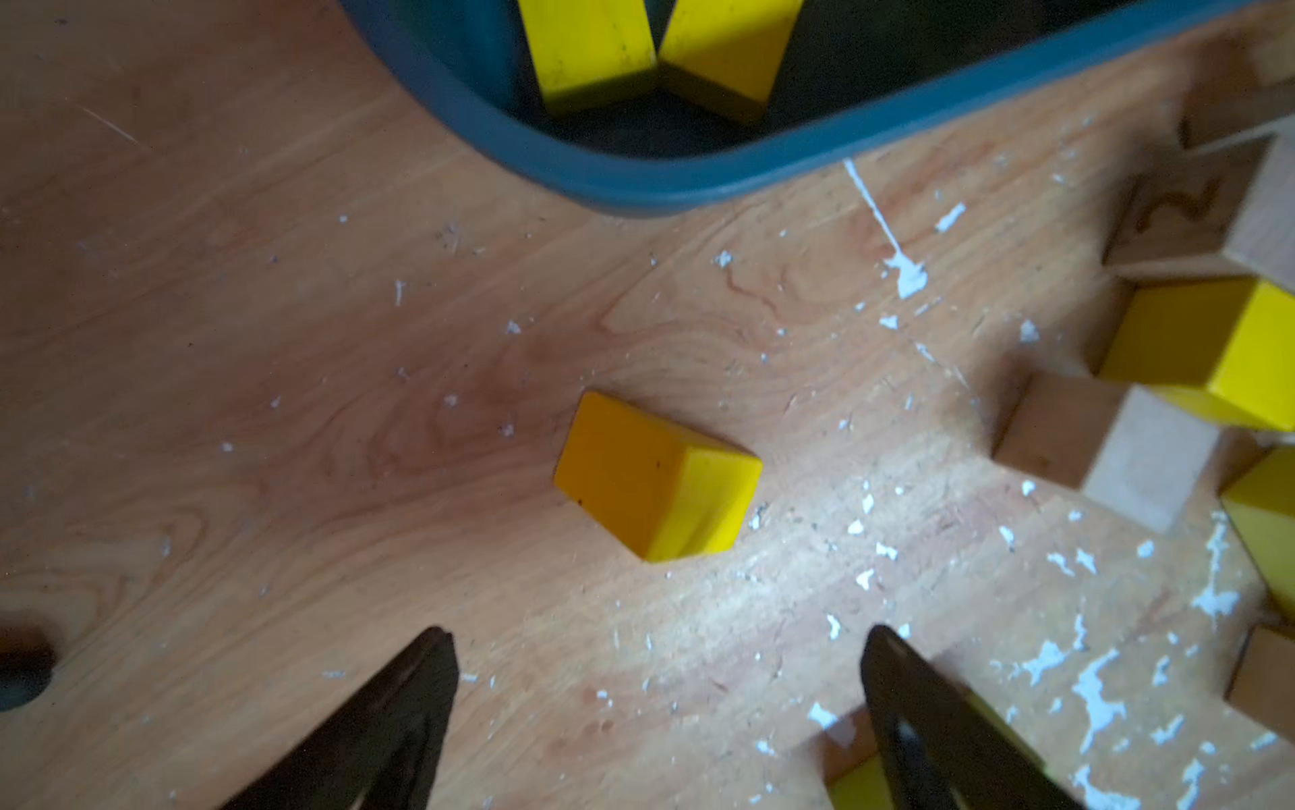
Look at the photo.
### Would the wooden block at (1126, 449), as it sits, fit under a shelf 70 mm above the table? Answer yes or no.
Yes

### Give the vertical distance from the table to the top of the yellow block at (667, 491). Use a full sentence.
The top of the yellow block at (667, 491) is 29 mm above the table.

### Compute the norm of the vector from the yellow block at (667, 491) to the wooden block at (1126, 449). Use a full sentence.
A straight line from the yellow block at (667, 491) to the wooden block at (1126, 449) would be 120 mm long.

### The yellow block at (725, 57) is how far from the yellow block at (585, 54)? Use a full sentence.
A straight line from the yellow block at (585, 54) to the yellow block at (725, 57) would be 34 mm long.

